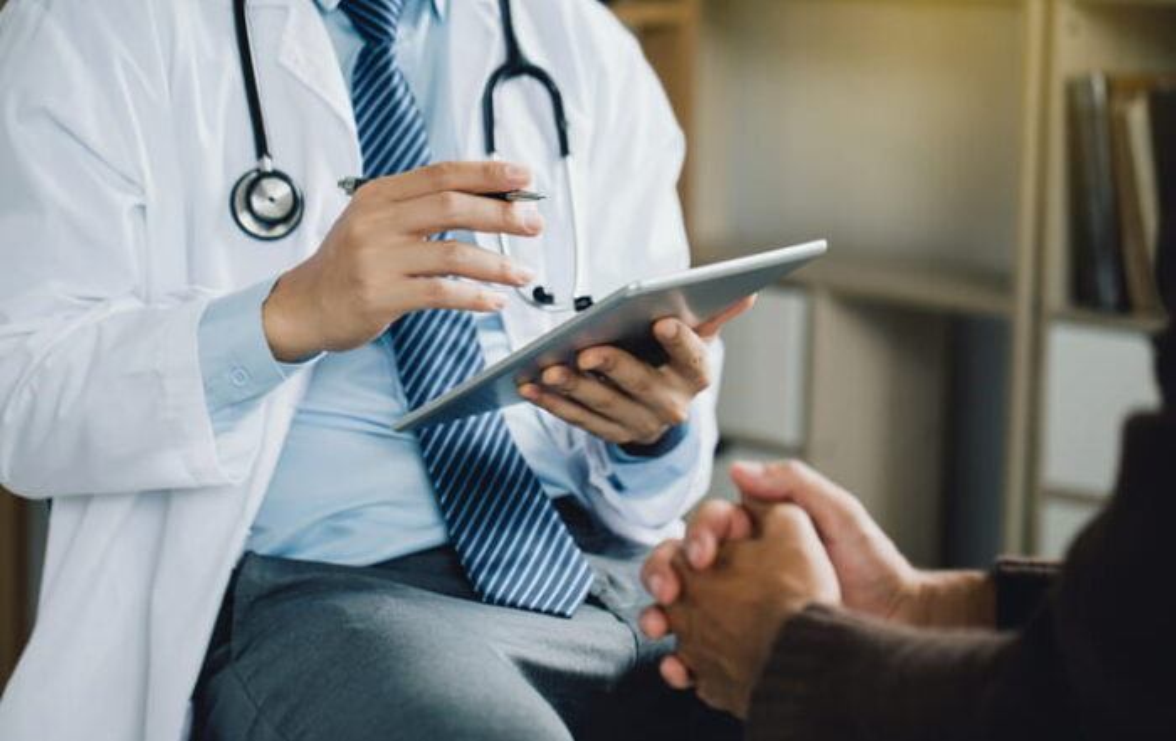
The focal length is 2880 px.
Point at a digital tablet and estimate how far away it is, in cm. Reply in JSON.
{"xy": [615, 328], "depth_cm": 167.9}
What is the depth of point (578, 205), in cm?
190.4
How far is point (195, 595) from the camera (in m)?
1.75
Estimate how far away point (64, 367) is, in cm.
172.7
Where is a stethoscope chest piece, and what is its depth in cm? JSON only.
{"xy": [267, 204], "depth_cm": 179.3}
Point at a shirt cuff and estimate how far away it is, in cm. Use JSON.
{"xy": [237, 350], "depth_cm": 171.0}
